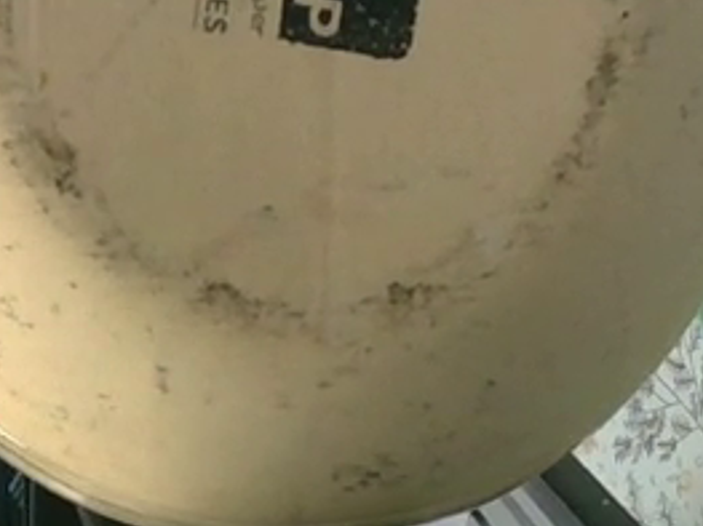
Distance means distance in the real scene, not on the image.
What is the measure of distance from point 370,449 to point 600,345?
0.073 feet

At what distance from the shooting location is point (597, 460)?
1.993ft

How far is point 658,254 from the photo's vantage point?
10.2 cm

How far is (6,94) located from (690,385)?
488 millimetres

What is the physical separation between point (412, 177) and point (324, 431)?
0.022 m

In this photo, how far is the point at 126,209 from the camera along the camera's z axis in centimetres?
9.1

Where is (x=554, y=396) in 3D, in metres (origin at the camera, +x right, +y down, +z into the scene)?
(0.018, 0.012, 0.103)

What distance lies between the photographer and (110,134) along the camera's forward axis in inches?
3.56

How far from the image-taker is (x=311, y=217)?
3.64 inches

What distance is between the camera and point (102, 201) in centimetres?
9.1

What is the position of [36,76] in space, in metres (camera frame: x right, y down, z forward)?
(-0.024, -0.014, 0.089)

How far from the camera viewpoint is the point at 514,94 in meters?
0.094

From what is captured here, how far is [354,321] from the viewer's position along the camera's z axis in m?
0.094

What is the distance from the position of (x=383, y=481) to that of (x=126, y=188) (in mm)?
34

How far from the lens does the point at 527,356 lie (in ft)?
0.328

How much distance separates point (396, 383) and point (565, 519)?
1.866 ft

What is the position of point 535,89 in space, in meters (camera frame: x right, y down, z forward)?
(0.014, -0.013, 0.094)
